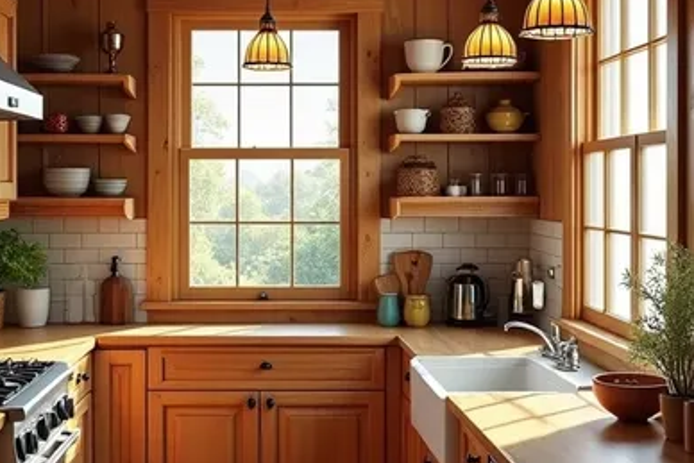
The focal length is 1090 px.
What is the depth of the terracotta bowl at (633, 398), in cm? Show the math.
Opposite edges: (591, 389), (666, 389)
True size ≈ 20.4 cm
Size in pixels = 666 − 591 = 75 px
Depth = focal length × true size / size in pixels = 1090 × 20.4 / 75 = 296.5 cm
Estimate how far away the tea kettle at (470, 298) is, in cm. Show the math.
Opposite edges: (467, 263), (467, 326)
True size ≈ 29.6 cm
Size in pixels = 326 − 263 = 63 px
Depth = focal length × true size / size in pixels = 1090 × 29.6 / 63 = 512.1 cm
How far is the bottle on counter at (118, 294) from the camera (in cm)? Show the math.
Opposite edges: (116, 255), (115, 326)
True size ≈ 33.4 cm
Size in pixels = √((116 − 115)² + (326 − 255)²) = 71 px
Depth = focal length × true size / size in pixels = 1090 × 33.4 / 71 = 512.8 cm
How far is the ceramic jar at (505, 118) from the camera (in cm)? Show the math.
Opposite edges: (485, 116), (525, 116)
True size ≈ 18.4 cm
Size in pixels = 525 − 485 = 40 px
Depth = focal length × true size / size in pixels = 1090 × 18.4 / 40 = 501.4 cm
